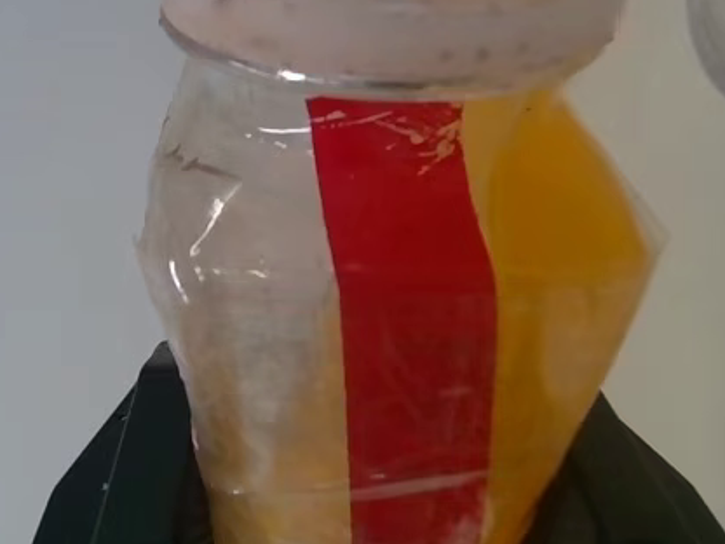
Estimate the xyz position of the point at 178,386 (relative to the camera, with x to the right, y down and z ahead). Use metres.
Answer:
(-0.020, 0.012, 0.072)

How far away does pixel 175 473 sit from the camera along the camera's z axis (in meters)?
0.062

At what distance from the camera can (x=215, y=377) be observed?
6.1 centimetres

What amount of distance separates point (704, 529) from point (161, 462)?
0.166 feet

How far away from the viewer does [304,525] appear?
0.064 meters

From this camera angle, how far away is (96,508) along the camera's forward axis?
5.9 cm

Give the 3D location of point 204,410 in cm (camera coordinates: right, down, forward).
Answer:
(-1.5, 1.3, 6.3)

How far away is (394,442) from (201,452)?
0.76 inches

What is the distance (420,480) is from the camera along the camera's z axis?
62 mm

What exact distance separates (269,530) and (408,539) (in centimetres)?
1.3

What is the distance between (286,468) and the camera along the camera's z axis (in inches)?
2.44

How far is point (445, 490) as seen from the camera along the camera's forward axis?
6.3 centimetres

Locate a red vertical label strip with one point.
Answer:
(398, 389)

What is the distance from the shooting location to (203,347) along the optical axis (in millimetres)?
61
